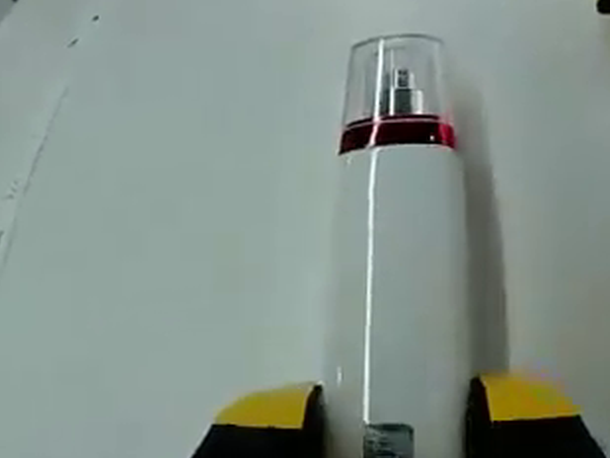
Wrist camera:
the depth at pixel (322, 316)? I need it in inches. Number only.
5.9
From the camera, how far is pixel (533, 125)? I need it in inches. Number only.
5.6
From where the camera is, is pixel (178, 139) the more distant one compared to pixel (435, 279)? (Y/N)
Y
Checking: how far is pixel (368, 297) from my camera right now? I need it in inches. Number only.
4.0
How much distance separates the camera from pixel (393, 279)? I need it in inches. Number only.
4.0
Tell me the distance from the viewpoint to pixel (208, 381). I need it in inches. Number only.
6.3
